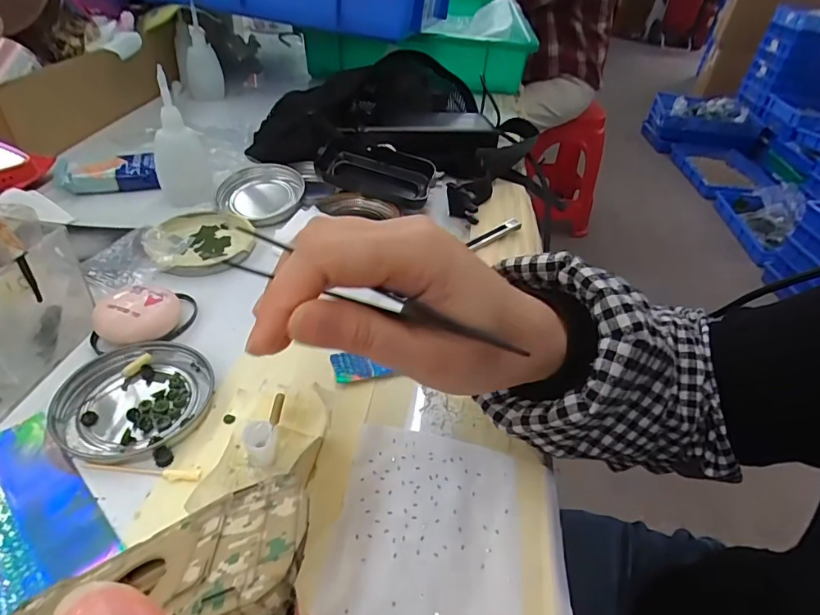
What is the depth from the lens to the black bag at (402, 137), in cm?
52.8
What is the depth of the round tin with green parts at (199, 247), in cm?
38.6
